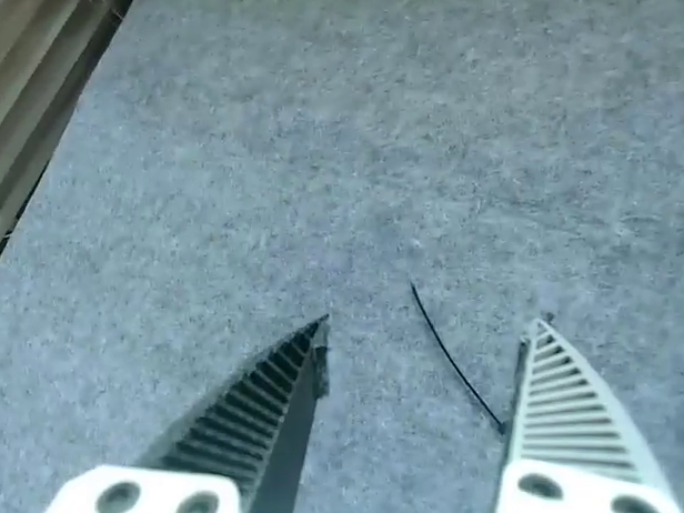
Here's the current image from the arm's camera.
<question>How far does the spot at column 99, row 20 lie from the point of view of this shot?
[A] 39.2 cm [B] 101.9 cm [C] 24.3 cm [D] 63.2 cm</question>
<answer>[A] 39.2 cm</answer>
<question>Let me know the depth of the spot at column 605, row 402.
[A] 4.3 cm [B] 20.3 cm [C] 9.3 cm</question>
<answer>[C] 9.3 cm</answer>
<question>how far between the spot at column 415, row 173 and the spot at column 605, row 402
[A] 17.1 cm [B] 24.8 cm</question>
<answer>[A] 17.1 cm</answer>
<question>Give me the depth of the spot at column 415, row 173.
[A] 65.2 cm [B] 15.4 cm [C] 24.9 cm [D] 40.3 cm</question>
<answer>[C] 24.9 cm</answer>
